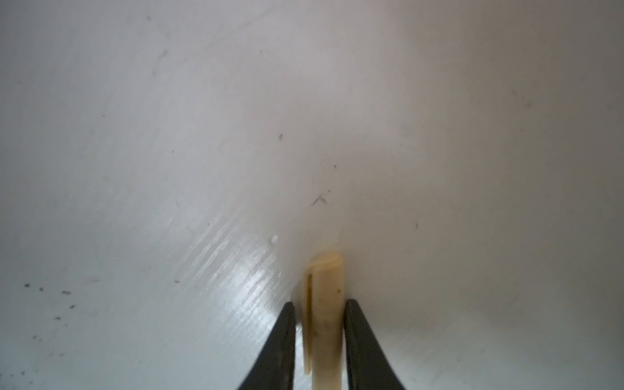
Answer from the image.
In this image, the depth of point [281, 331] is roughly 7.5 centimeters.
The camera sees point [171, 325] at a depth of 9.7 centimeters.
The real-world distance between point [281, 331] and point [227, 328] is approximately 3.9 centimeters.
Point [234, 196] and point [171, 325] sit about 6.3 centimeters from each other.
